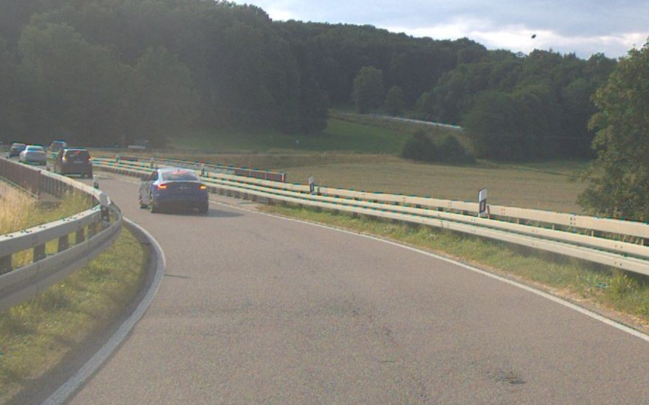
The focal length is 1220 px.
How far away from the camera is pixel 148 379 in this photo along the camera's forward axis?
31.6 ft

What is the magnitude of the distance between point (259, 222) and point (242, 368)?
26.1 metres

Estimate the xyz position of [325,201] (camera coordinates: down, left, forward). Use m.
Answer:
(-0.04, -0.05, 36.37)

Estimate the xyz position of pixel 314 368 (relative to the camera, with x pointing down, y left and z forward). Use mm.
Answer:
(1291, 76, 9966)

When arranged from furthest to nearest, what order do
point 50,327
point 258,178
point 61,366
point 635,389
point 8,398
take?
point 258,178, point 50,327, point 61,366, point 8,398, point 635,389

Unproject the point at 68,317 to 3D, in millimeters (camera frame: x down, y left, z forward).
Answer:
(1171, 2734, 13266)

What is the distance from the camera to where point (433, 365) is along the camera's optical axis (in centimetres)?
997

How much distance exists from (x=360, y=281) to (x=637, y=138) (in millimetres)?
42154

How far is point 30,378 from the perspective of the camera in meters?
9.76

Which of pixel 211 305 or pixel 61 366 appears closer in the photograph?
pixel 61 366

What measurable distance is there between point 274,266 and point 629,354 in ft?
37.5

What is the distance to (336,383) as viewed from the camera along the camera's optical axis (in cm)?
917

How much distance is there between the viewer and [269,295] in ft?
52.4

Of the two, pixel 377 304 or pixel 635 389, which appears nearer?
pixel 635 389

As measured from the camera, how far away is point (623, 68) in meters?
53.8

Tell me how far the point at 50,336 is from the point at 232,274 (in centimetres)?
778

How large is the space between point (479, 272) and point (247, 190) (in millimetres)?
27519

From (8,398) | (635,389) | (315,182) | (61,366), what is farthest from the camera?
(315,182)

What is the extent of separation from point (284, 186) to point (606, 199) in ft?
61.6

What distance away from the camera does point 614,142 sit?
5512 centimetres

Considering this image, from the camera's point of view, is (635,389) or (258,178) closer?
(635,389)

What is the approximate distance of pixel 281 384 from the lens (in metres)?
9.25

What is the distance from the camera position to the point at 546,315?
43.1 feet
